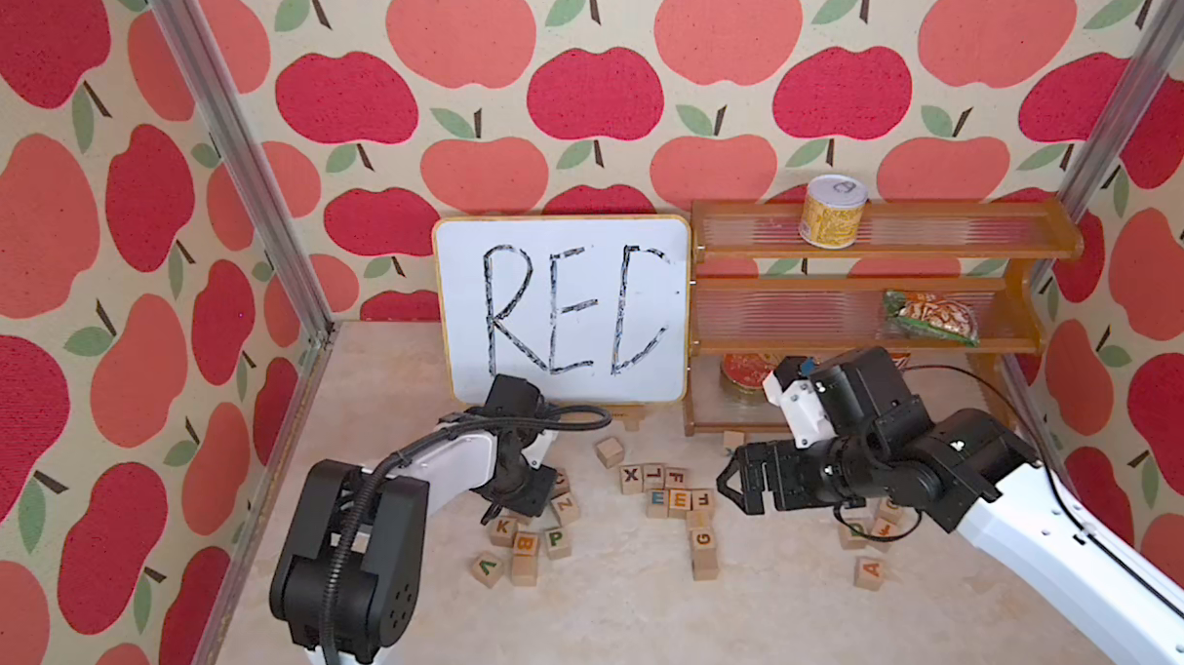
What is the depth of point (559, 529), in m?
0.96
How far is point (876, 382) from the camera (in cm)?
56.3
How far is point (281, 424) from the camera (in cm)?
115.6
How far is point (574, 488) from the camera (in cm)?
102.5
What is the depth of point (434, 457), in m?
0.63
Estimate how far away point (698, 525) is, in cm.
95.5
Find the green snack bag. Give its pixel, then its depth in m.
(935, 313), 0.955 m
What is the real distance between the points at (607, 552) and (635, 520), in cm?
6.3
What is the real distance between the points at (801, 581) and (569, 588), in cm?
30.4
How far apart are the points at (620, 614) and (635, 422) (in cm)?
29.6
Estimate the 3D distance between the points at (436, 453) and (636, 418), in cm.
47.4
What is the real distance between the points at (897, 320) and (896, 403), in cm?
44.2
